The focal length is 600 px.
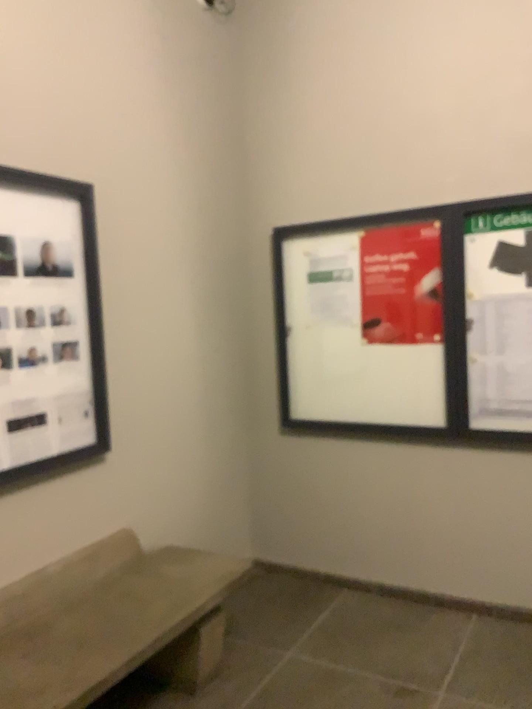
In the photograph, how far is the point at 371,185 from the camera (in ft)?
10.1

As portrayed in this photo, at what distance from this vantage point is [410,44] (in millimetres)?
2918

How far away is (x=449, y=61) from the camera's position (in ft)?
9.27

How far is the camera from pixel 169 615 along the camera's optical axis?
215 centimetres

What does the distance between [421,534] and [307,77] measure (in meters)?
2.47

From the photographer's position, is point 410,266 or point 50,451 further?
point 410,266

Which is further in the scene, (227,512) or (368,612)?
(227,512)

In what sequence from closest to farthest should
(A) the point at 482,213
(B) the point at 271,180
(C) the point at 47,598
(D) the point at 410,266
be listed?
(C) the point at 47,598 < (A) the point at 482,213 < (D) the point at 410,266 < (B) the point at 271,180

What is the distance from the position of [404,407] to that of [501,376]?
0.50 metres

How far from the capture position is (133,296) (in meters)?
2.79

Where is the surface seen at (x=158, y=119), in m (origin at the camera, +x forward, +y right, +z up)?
(2.94, -0.52, 1.12)

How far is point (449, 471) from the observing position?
9.75 feet

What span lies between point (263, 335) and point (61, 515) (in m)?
1.51

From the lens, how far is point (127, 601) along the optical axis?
2275 mm

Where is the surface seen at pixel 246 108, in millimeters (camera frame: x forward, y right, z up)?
(3416, -104, 1363)

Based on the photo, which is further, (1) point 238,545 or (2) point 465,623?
(1) point 238,545

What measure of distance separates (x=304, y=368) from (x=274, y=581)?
1.20 m

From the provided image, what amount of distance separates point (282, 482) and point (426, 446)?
34.8 inches

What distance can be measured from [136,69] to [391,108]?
125cm

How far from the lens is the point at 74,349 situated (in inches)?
96.8

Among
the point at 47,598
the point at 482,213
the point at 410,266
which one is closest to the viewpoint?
the point at 47,598

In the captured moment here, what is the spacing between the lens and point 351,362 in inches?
126

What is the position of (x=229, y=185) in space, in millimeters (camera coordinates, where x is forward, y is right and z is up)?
(3494, -204, 942)
